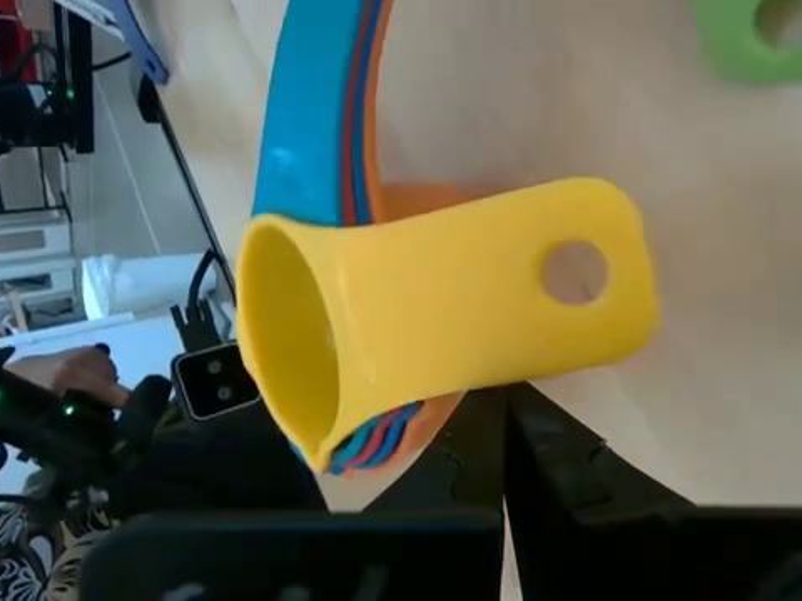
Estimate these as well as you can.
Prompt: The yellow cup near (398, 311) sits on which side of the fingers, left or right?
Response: left

